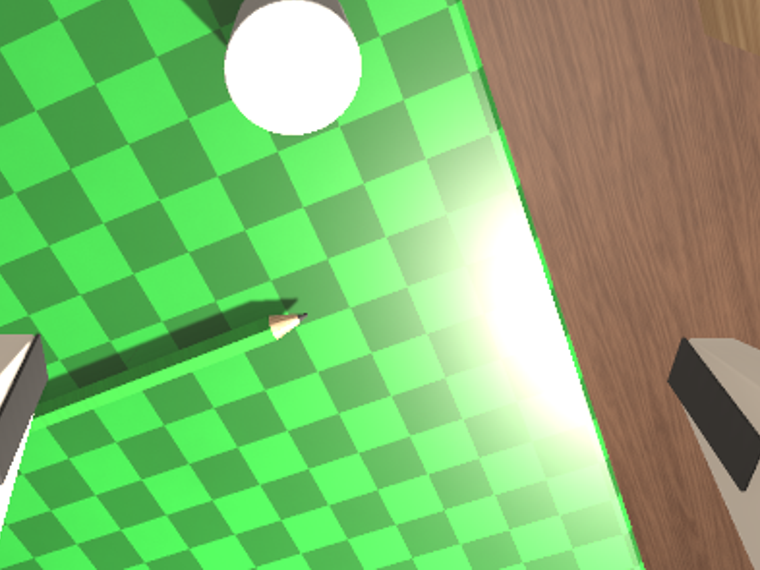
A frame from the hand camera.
Quick one: gripper-relative move to the cylinder, all three components?
left by 9 mm; up by 14 mm; forward by 99 mm
Across and up/down, how far is the pencil from where the TCP is pointing?
(A) left by 54 mm; up by 109 mm (B) right by 54 mm; down by 109 mm (C) right by 54 mm; up by 109 mm (D) left by 54 mm; down by 109 mm
(D)
Looking at this photo, what's the depth of pixel (60, 43)?
(A) 226 mm (B) 118 mm
(A)
Along the approach axis only, how far from the fingertips to the pencil?
(A) 126 mm (B) 81 mm
(A)
Gripper needs to go left or right to reach pixel (60, 43)?
(A) left (B) right
(A)
What's the vertical misalignment between the gripper heading and pixel (60, 43), seen in the wrist cam?
up by 5 mm
